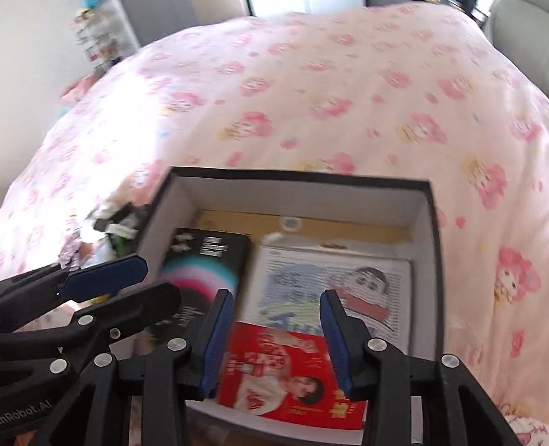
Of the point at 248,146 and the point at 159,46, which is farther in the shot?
the point at 159,46

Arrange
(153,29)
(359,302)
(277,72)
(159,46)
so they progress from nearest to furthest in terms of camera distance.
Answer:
(359,302) < (277,72) < (159,46) < (153,29)

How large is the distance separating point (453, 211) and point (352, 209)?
15.2 centimetres

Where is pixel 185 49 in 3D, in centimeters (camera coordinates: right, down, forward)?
(-32.4, -63.6, 73.2)

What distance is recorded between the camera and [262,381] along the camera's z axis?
201 mm

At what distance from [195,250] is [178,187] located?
0.264 ft

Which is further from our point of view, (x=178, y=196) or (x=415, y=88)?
(x=415, y=88)

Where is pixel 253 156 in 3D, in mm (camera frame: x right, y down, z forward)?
(-33, -106, 394)

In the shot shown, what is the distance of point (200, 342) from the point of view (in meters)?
0.079

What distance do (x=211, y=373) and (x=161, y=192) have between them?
0.801ft

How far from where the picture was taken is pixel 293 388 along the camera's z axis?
0.194 meters

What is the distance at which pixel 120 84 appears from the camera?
0.701 meters

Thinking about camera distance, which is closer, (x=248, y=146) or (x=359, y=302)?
(x=359, y=302)

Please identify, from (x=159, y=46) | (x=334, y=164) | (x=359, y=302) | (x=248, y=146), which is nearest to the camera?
(x=359, y=302)

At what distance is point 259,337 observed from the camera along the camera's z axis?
224 millimetres

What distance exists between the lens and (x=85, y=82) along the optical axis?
1329 mm

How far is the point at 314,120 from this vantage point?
1.367ft

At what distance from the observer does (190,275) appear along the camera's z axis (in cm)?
26.8

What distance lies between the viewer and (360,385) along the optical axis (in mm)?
62

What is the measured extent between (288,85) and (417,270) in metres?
0.456

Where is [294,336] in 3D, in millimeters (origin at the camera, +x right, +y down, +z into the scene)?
(18, 106, 220)

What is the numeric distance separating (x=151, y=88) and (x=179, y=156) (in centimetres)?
31.0

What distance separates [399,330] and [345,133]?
0.306m
